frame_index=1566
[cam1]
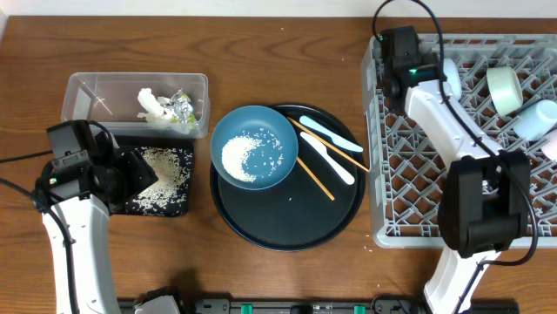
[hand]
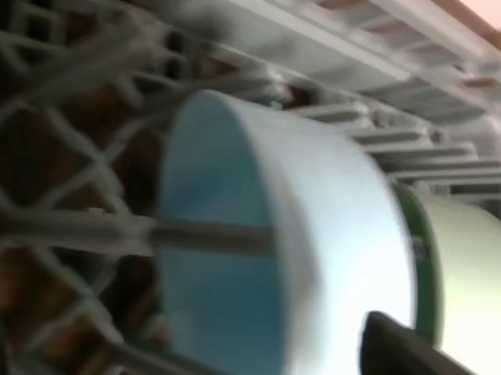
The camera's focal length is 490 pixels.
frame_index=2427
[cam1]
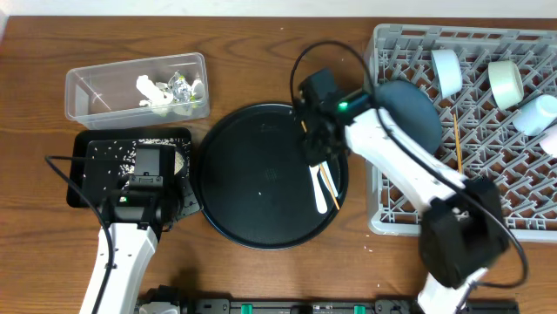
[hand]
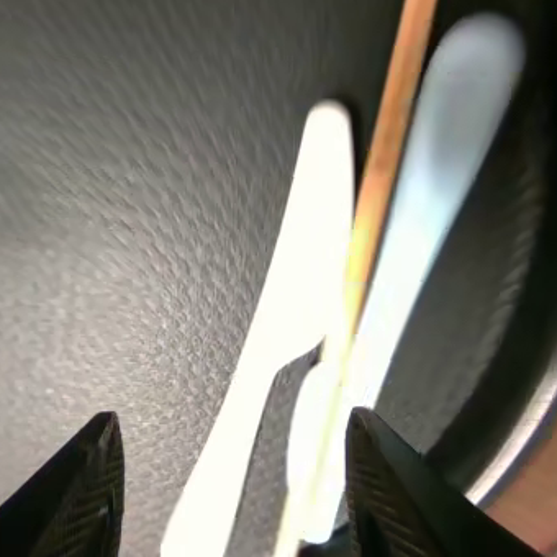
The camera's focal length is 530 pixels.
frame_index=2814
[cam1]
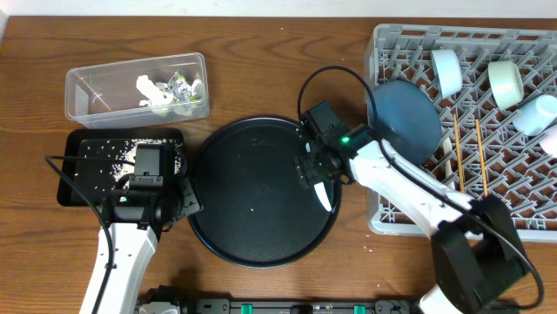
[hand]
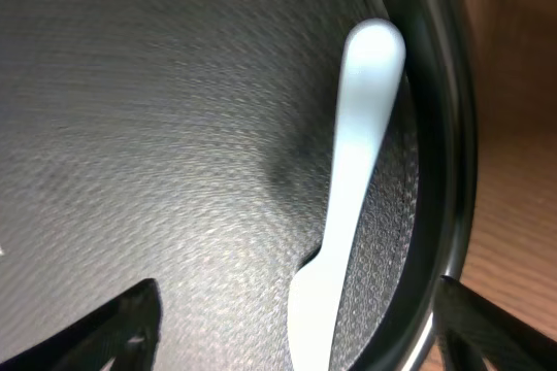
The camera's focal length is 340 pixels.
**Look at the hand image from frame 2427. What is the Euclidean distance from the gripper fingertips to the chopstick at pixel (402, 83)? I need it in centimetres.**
11.2

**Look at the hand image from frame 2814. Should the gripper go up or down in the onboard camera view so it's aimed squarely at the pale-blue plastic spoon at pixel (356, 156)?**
up

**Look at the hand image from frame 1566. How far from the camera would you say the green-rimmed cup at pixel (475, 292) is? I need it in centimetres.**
22.3

